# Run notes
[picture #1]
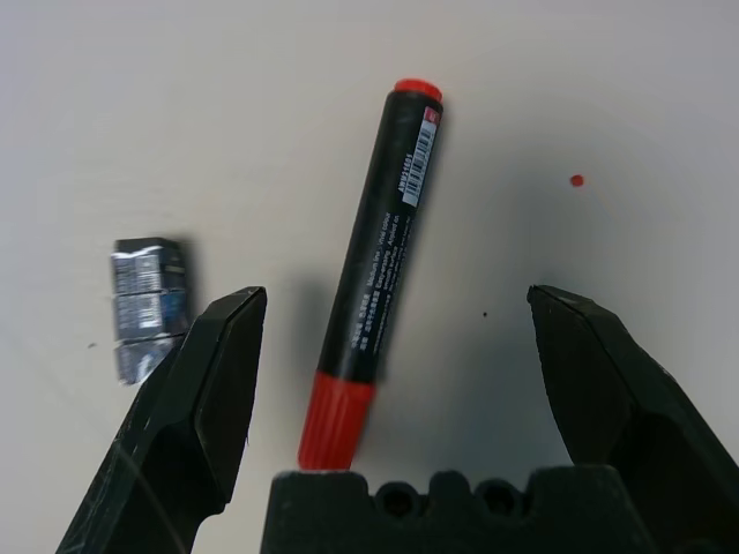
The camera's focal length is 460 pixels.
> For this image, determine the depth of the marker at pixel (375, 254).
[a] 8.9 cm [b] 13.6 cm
b
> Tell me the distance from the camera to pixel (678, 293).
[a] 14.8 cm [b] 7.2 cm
a
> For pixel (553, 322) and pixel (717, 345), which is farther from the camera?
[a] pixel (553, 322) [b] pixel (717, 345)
b
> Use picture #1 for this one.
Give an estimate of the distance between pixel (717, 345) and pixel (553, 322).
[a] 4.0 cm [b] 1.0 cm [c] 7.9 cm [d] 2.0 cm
c
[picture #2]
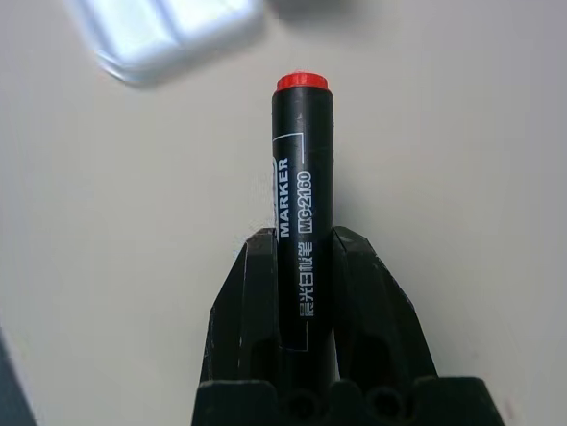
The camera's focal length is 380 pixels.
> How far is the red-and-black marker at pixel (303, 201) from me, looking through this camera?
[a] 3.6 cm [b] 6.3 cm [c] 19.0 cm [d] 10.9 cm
d
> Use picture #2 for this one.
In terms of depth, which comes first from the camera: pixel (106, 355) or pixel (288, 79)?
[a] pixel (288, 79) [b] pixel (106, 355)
a
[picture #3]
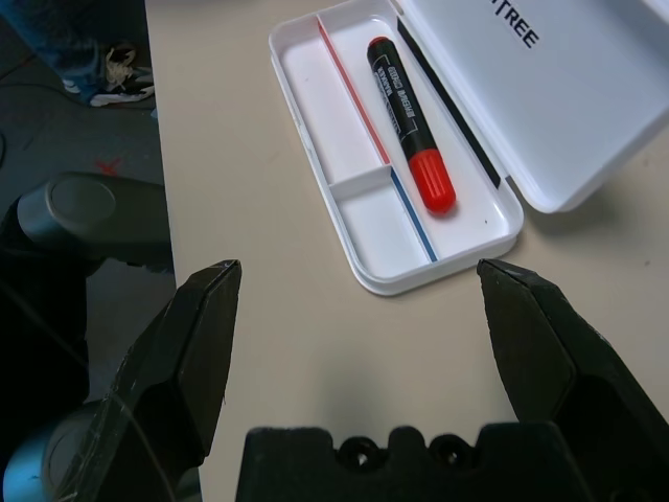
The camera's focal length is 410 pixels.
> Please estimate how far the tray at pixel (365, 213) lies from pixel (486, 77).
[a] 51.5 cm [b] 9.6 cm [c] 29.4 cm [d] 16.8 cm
b
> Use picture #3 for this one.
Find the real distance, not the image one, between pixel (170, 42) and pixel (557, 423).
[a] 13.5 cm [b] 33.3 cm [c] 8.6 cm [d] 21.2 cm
b
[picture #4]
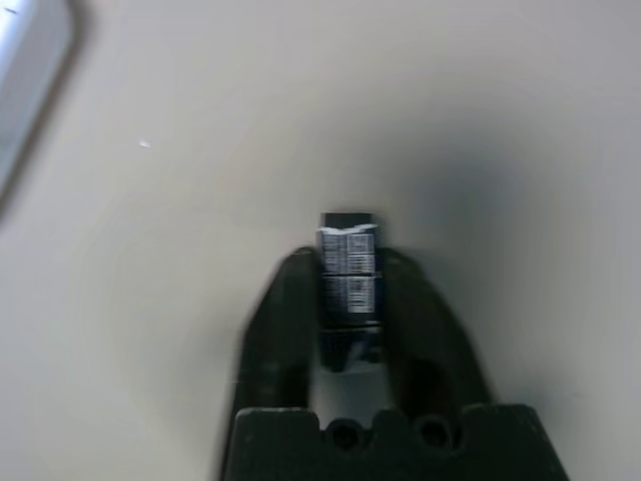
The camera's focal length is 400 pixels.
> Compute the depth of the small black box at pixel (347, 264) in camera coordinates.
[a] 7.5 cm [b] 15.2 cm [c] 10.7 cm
c
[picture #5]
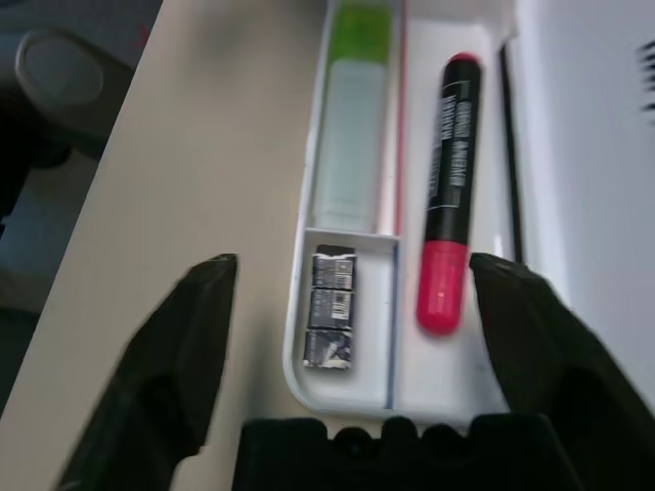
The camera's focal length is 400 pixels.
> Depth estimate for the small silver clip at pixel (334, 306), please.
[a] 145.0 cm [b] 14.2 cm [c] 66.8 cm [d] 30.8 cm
b
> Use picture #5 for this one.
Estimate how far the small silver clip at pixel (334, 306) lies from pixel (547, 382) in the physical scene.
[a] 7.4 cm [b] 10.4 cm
a
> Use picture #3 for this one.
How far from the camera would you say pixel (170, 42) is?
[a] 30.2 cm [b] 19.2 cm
a
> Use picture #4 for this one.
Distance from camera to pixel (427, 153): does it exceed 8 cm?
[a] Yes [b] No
a
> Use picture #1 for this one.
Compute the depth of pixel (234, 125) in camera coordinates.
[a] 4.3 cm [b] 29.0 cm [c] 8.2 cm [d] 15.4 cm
d
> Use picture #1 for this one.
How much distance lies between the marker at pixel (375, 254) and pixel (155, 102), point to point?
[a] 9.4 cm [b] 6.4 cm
a
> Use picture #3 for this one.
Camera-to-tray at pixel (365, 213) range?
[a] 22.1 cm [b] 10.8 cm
a
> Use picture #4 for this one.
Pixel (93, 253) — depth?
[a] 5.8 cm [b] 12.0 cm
b
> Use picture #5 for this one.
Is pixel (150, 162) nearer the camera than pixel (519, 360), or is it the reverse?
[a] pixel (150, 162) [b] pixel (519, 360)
b
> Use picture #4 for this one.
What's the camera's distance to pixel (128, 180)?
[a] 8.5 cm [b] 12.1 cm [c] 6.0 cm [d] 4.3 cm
b
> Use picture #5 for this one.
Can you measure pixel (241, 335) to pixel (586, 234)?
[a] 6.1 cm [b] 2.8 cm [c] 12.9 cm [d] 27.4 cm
c
